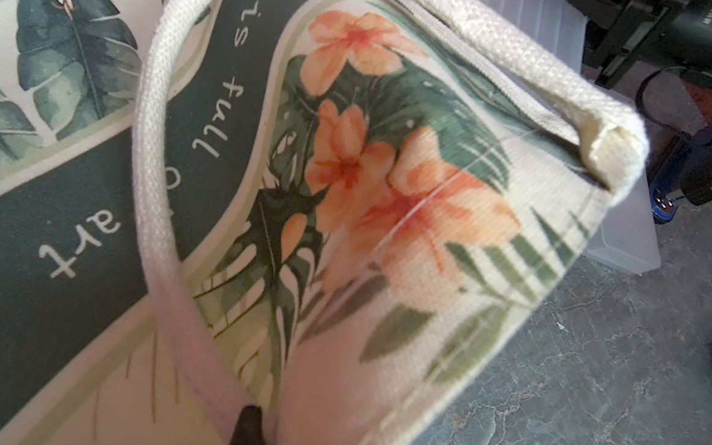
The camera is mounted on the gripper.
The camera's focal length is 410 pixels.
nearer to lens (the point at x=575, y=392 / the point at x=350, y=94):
the point at x=350, y=94
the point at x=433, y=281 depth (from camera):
8 cm
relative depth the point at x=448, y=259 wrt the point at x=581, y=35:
-28 cm
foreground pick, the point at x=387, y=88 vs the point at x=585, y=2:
the point at x=387, y=88
